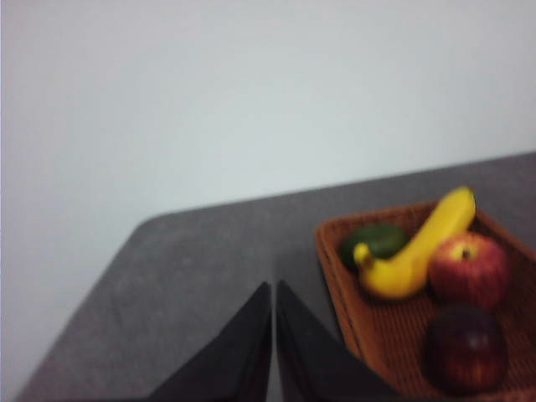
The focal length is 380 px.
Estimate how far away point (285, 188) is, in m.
0.765
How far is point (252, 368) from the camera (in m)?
0.083
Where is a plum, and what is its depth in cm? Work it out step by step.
Pixel: (466, 349)
Opposite edges: (421, 350), (507, 350)
Apparent size = 507 − 421 = 86 px
Physical size ≈ 6.2 cm
Depth = focal length × physical size ÷ apparent size = 380 × 6.2 ÷ 86 = 27.4 cm
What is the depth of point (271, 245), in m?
0.583
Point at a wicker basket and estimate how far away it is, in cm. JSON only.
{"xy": [377, 334], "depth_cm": 36.1}
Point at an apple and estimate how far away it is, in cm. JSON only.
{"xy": [470, 270], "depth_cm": 33.5}
